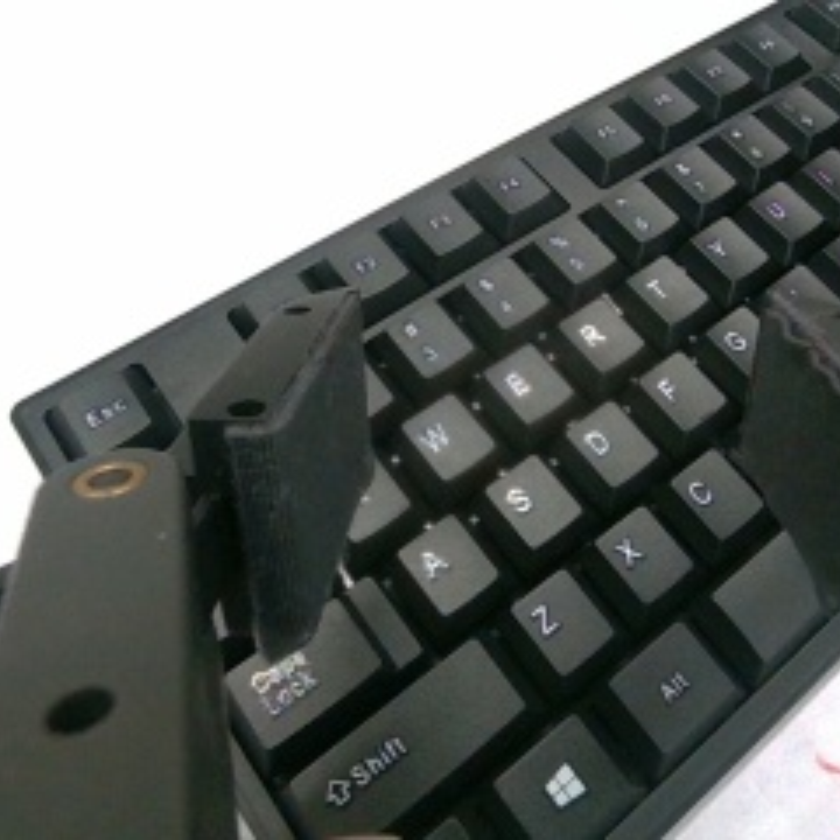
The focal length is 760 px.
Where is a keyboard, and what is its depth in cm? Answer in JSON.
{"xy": [582, 631], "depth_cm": 12.7}
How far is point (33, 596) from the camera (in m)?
0.06
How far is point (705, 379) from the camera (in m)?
0.15
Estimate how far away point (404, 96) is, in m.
0.21
